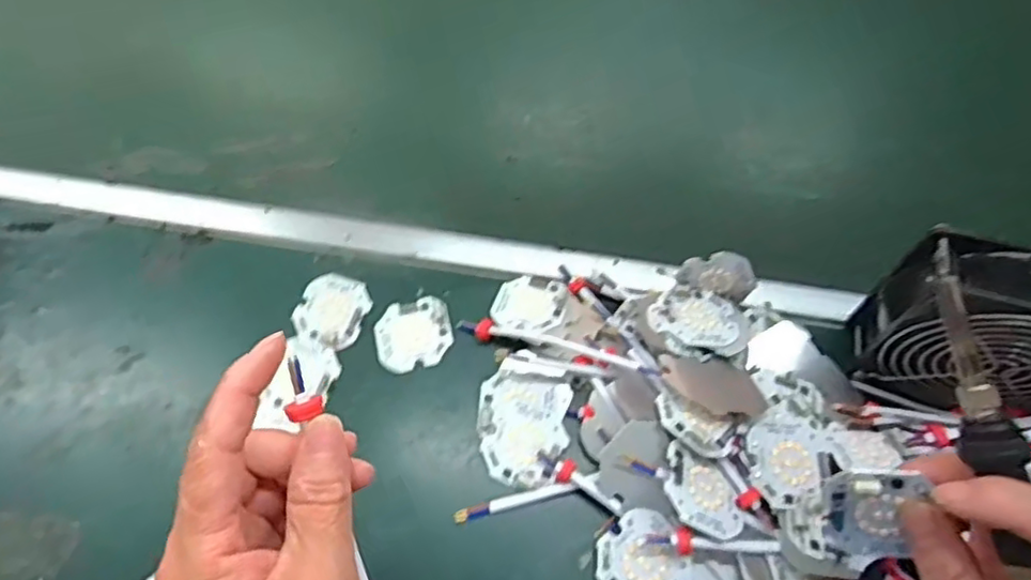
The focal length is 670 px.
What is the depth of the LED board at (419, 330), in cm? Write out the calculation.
Edges: (375, 346), (453, 327)
Physical size ≈ 5.3 cm
Apparent size = √((453 - 375)² + (346 - 327)²) = 80 px
Distance from the camera = focal length × physical size / apparent size = 670 × 5.3 / 80 = 44.4 cm
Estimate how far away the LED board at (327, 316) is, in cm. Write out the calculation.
Edges: (348, 277), (318, 342)
Physical size ≈ 4.8 cm
Apparent size = √((348 - 318)² + (342 - 277)²) = 72 px
Distance from the camera = focal length × physical size / apparent size = 670 × 4.8 / 72 = 44.7 cm
